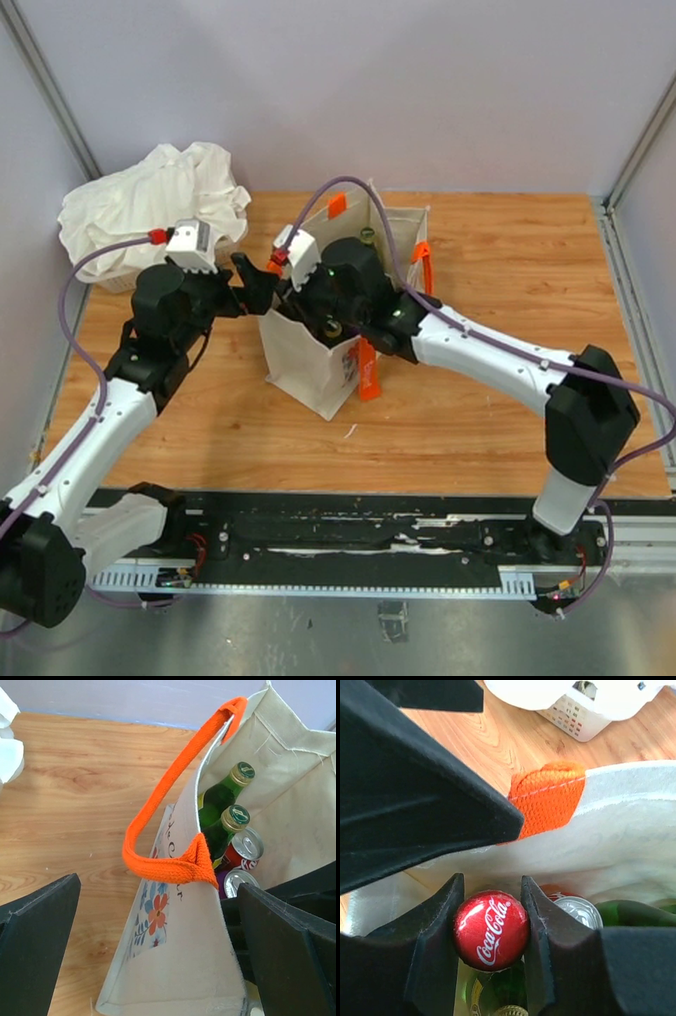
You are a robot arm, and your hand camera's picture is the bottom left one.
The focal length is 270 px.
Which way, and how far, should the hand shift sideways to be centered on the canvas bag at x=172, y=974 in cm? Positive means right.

1.1

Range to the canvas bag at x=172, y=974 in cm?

19.7

